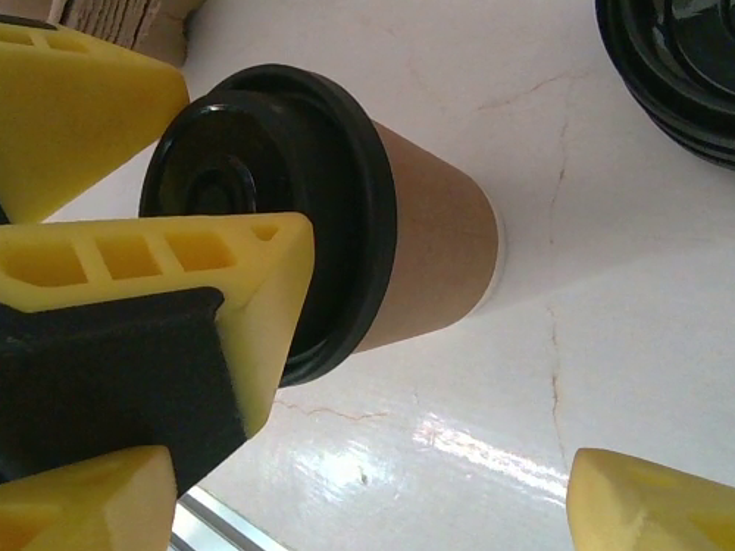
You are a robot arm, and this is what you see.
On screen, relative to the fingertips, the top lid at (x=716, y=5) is higher.
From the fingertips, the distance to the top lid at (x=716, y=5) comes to 143 mm.
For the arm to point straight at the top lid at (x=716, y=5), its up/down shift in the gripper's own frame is 67 mm up.
